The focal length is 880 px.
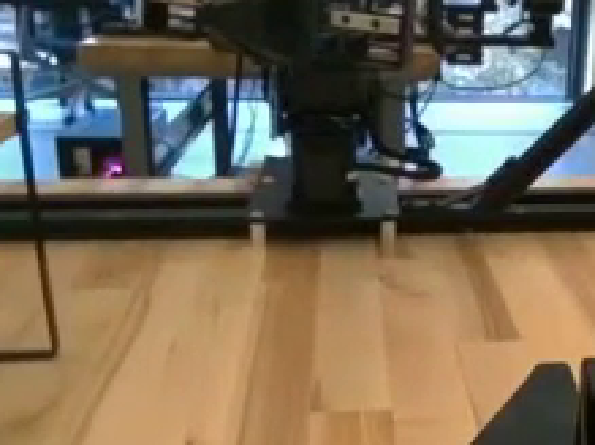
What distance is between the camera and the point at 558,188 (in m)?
0.81

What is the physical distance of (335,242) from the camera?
0.75 meters

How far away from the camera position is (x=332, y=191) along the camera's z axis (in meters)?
0.76

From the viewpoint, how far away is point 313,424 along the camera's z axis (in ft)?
1.55

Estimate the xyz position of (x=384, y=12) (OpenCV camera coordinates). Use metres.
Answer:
(0.057, -0.135, 0.569)

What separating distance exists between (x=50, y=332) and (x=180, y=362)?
86 mm

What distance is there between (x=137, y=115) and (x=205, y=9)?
159.1cm

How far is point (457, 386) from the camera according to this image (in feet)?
1.64

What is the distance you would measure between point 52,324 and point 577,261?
1.270 ft

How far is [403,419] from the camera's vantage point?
47.1 centimetres

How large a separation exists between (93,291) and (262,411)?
221mm

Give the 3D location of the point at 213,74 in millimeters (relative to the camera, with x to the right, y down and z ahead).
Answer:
(-171, -323, 2023)

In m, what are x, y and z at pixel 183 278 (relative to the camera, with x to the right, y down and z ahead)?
(-0.080, 0.042, 0.688)

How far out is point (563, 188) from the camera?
81.6cm

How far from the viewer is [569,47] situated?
15.592 ft

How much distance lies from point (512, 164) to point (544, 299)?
0.19 m

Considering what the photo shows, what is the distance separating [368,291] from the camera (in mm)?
643
